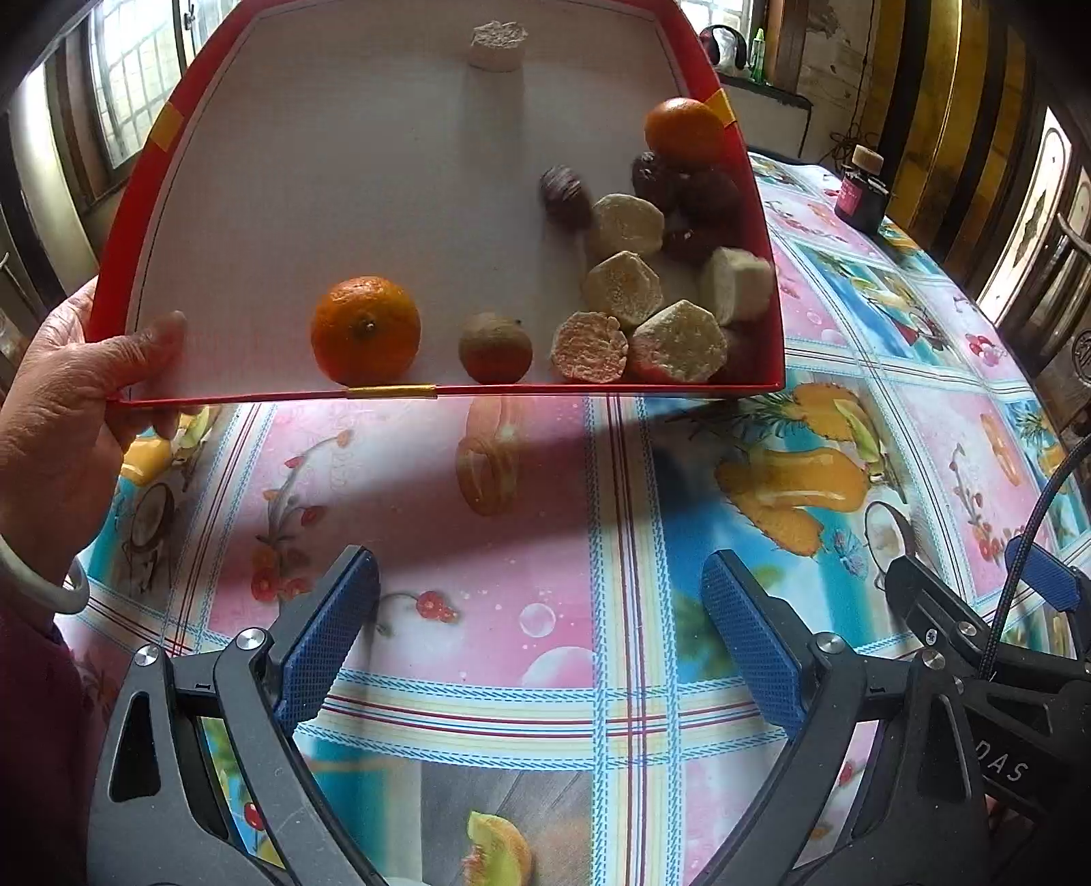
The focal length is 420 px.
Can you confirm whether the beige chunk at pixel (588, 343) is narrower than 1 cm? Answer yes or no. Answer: no
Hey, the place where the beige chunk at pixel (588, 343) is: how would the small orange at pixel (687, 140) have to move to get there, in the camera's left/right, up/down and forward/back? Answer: left by 4 cm / down by 8 cm / forward by 1 cm
